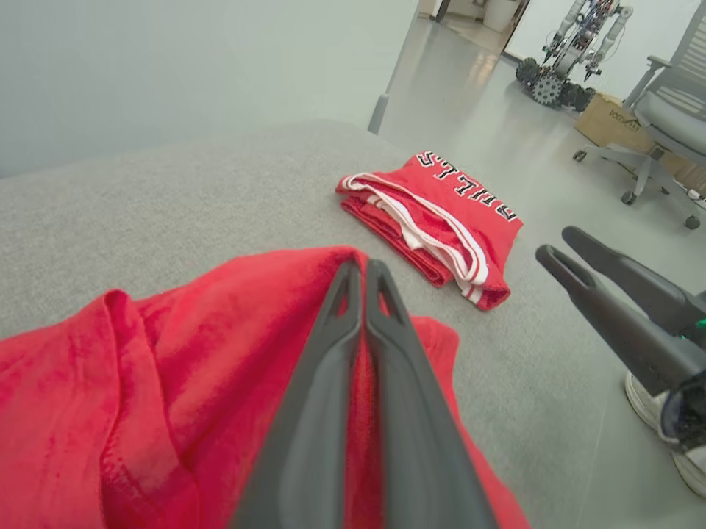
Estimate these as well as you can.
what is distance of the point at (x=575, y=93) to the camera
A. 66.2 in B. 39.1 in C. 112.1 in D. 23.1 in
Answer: C.
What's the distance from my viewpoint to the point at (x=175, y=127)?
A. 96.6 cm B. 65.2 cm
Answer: B.
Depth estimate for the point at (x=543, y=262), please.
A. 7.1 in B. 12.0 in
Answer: A.
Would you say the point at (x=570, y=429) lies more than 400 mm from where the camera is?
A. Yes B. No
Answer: B.
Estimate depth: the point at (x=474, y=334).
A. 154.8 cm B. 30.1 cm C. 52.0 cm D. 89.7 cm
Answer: B.
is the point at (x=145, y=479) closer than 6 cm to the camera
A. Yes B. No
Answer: B.
